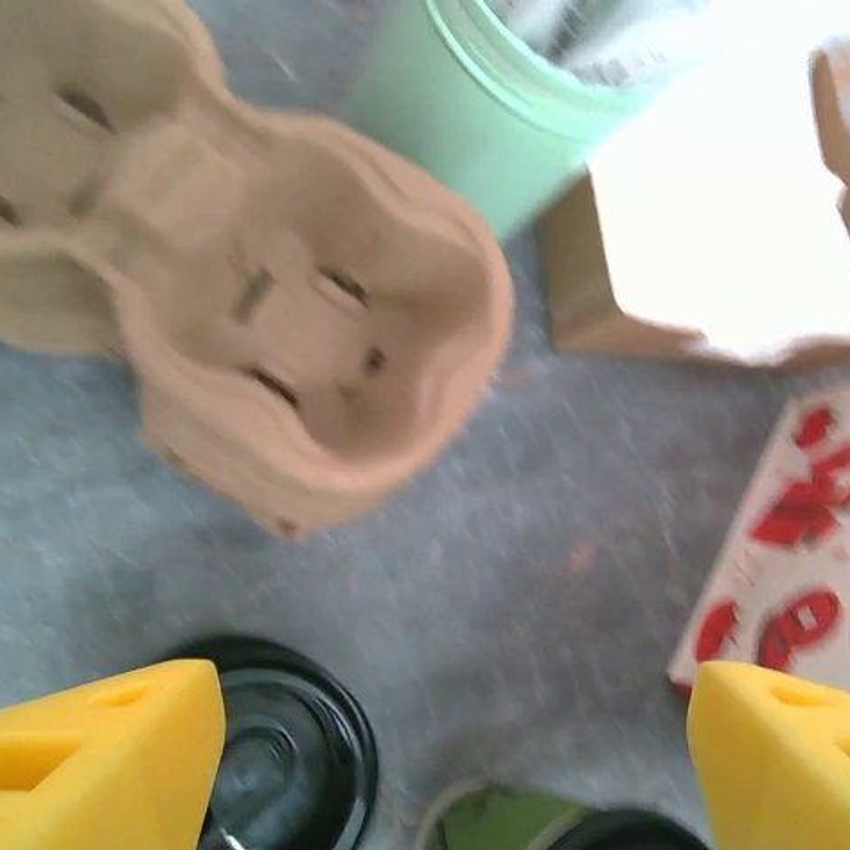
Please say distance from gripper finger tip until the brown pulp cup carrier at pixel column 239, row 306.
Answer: 17.9 centimeters
